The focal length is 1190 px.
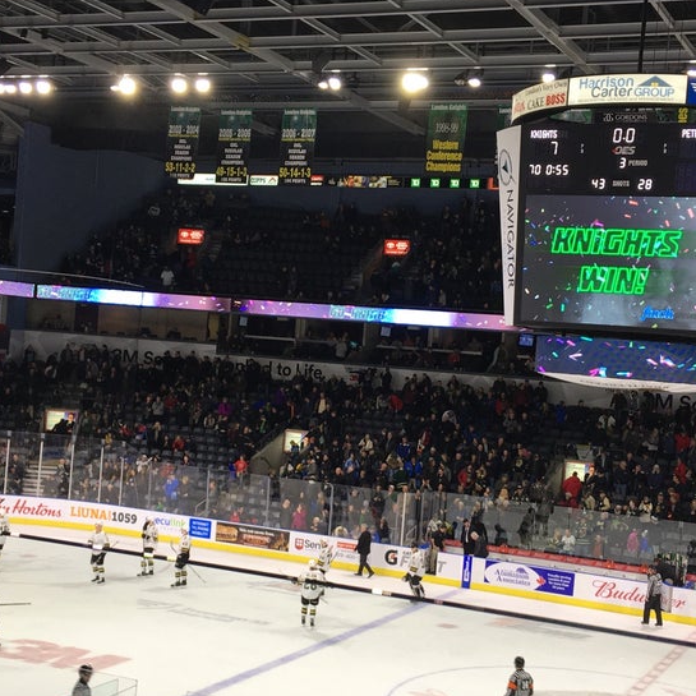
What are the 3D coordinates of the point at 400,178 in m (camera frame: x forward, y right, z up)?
(30.04, 1.32, 4.29)

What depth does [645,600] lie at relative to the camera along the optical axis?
24.0 meters

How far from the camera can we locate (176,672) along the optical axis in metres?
17.7

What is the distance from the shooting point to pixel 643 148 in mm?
15336

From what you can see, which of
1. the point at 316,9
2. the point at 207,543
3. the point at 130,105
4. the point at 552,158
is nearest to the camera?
the point at 552,158

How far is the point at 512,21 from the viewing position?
24.0 m

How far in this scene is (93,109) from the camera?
3817cm

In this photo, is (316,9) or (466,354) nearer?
(316,9)

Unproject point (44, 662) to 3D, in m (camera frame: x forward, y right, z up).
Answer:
(17.53, -4.48, -4.64)

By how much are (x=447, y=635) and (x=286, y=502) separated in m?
7.38

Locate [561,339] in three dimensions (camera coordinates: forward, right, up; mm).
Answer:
(15864, 2851, 119)

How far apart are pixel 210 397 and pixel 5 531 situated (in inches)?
463

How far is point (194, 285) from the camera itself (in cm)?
3911

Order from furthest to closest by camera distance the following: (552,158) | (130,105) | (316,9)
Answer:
1. (130,105)
2. (316,9)
3. (552,158)

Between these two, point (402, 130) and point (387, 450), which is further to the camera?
point (402, 130)

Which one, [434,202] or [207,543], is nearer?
[207,543]

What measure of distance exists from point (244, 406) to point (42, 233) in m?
10.3

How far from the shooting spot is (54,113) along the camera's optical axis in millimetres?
39374

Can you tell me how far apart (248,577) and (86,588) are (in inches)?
150

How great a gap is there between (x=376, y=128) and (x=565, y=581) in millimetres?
17964

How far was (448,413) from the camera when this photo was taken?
32501 millimetres

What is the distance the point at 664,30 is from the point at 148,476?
16355mm

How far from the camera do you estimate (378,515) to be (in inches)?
1075
